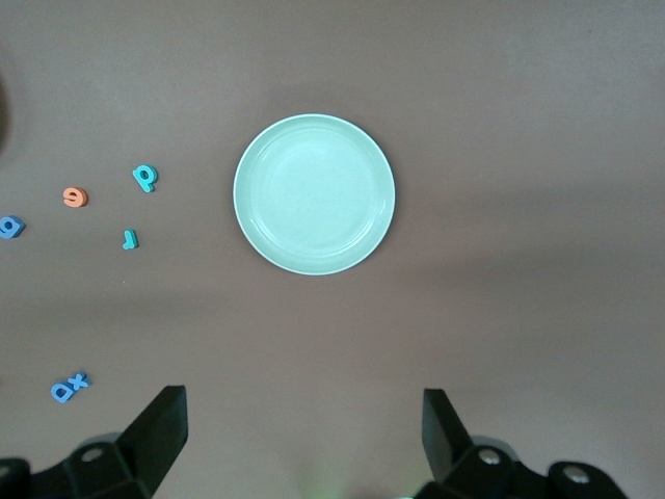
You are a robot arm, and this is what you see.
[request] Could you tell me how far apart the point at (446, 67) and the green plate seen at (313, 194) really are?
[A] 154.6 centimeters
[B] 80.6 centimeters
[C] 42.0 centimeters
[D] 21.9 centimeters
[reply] D
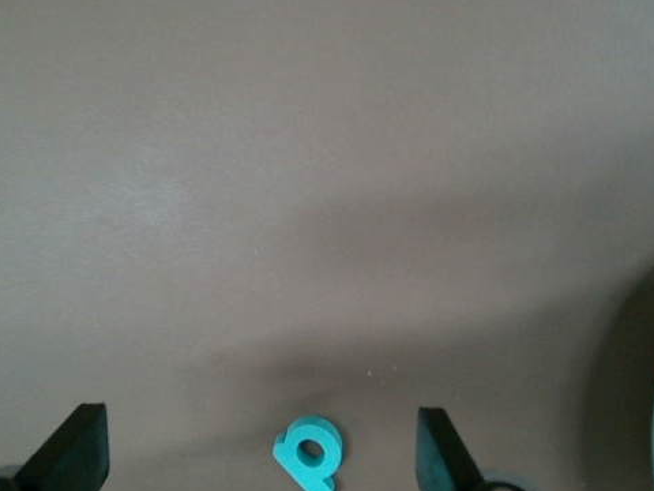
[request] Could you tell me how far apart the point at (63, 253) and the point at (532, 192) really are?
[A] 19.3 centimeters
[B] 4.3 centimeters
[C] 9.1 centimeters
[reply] A
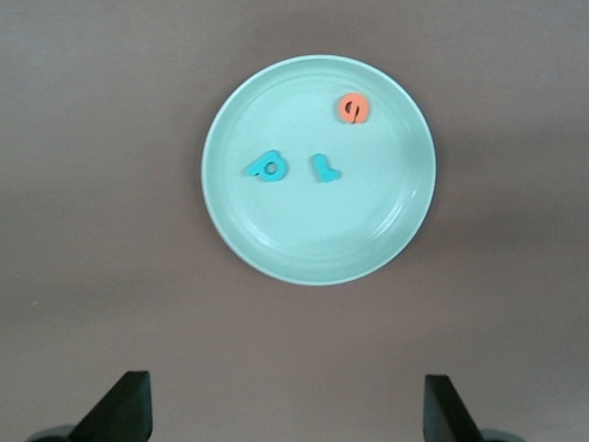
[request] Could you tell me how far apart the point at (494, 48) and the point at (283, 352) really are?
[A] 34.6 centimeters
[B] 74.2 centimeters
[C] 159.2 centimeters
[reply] A
